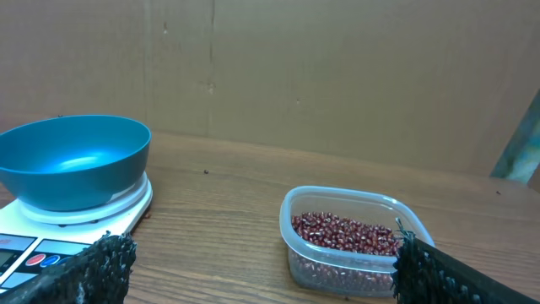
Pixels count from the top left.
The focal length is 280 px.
Along the tool axis, the white scale at (x=45, y=236) sits beyond the tool tip by 6.1 in.
The approach depth from the fingertips to the blue bowl at (x=73, y=157) is about 11.0 in.
The arm's lateral step to align the jaws with the white scale at (x=45, y=236) is 9.5 in to the left.
The blue bowl at (x=73, y=157) is positioned to the gripper's left.
